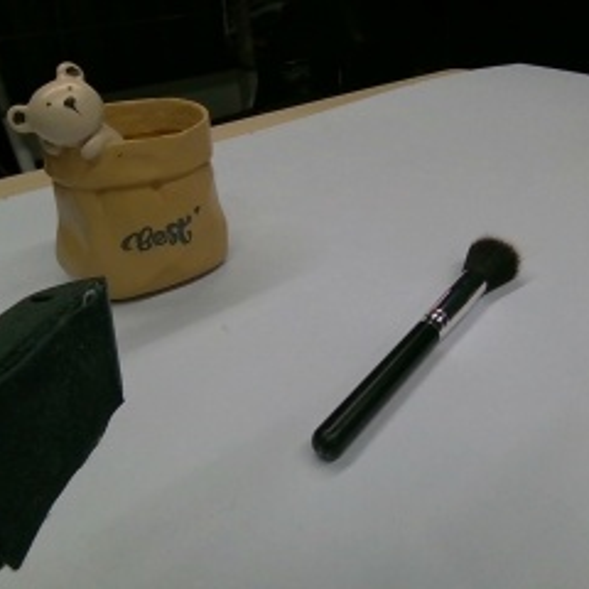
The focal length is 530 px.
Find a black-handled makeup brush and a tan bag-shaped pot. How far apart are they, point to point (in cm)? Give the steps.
Black-handled makeup brush: at (492, 263), depth ≈ 25.4 cm
Tan bag-shaped pot: at (141, 234), depth ≈ 24.1 cm
Gap in the image plane ≈ 16.3 cm
Depth gap = 25.4 − 24.1 = 1.3 cm
Straight-line distance = √(gap in the image plane² + depth gap²) = √(16.3² + 1.3²) = 16.4 cm
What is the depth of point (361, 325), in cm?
23.6
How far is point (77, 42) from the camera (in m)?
1.401
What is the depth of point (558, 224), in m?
0.313
